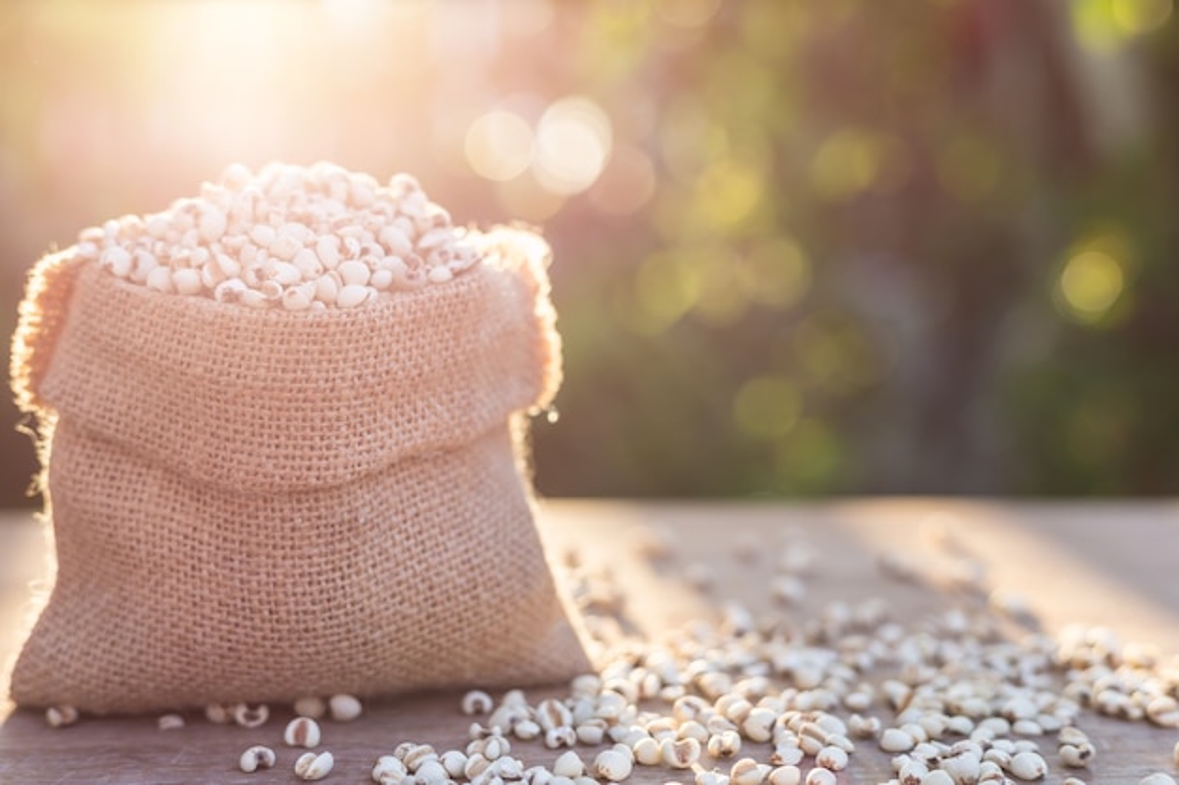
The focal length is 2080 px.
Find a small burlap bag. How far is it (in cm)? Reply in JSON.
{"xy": [289, 490], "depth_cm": 39.8}
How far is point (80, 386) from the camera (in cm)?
40.3
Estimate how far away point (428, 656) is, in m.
0.41
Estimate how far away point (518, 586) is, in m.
0.41
